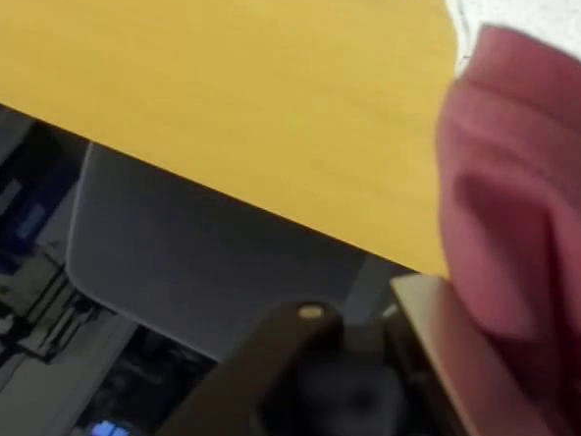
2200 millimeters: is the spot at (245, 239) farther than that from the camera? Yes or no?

No.

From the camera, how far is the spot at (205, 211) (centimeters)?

97.5 centimeters.

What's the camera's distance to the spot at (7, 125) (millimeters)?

4301 millimeters.

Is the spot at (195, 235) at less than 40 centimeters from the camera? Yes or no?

No.

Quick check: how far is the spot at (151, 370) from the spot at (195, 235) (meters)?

4.586 meters.

